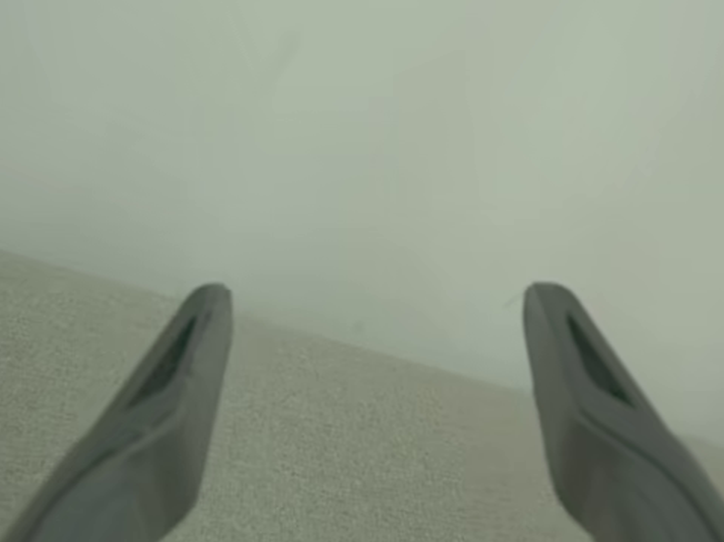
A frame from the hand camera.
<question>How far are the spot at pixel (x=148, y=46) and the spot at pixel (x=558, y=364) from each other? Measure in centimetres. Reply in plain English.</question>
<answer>Straight line: 47.5 cm.</answer>
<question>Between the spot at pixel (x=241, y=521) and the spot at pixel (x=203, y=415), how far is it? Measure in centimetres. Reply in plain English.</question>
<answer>~21.3 cm</answer>
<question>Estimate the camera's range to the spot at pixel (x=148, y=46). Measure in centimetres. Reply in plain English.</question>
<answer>I'd estimate 49.8 cm.</answer>
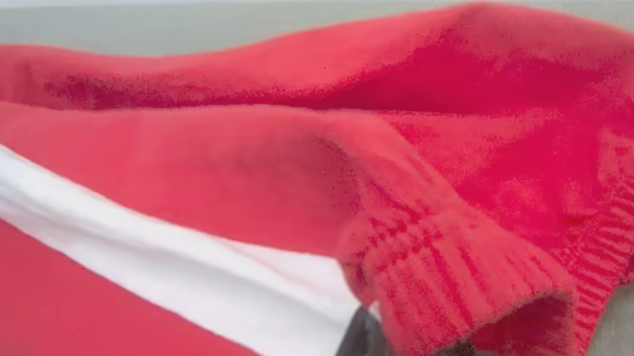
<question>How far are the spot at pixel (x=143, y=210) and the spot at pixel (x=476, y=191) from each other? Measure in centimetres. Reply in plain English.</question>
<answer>Straight line: 9.1 cm.</answer>
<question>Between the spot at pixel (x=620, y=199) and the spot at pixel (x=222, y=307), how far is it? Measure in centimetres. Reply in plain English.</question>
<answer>~10.2 cm</answer>
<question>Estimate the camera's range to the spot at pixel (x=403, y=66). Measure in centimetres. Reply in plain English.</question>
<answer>I'd estimate 19.1 cm.</answer>
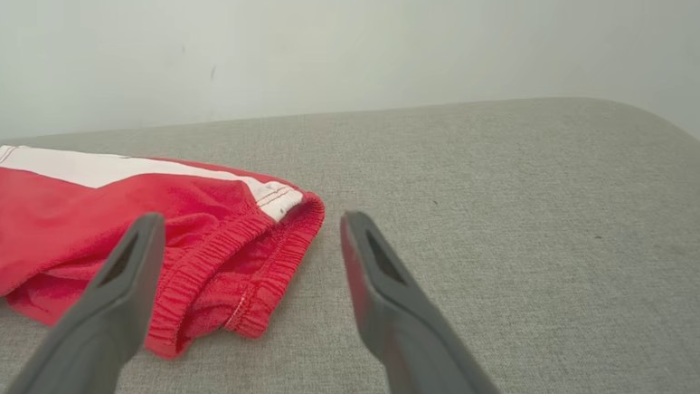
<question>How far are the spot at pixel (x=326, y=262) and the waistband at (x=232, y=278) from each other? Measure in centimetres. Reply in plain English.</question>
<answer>Straight line: 6.5 cm.</answer>
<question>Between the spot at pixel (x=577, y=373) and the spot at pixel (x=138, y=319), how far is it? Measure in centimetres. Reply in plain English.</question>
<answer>~19.7 cm</answer>
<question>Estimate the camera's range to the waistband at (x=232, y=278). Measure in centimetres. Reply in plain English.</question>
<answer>I'd estimate 20.3 cm.</answer>
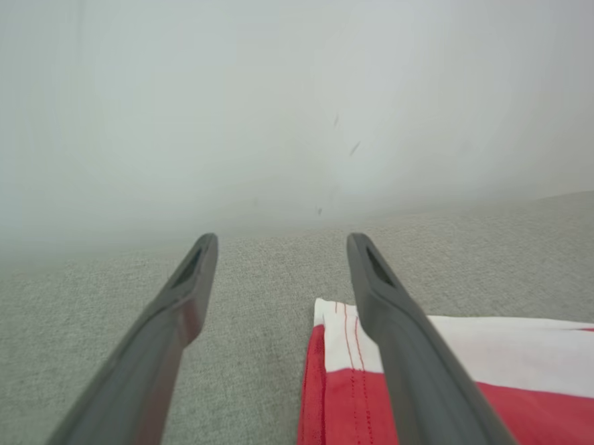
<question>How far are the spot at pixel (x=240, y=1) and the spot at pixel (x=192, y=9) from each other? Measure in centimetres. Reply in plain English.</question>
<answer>Straight line: 3.8 cm.</answer>
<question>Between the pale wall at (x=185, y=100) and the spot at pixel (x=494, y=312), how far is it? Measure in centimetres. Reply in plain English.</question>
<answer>~27.8 cm</answer>
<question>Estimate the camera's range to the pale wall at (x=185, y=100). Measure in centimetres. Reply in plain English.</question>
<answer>I'd estimate 27.8 cm.</answer>
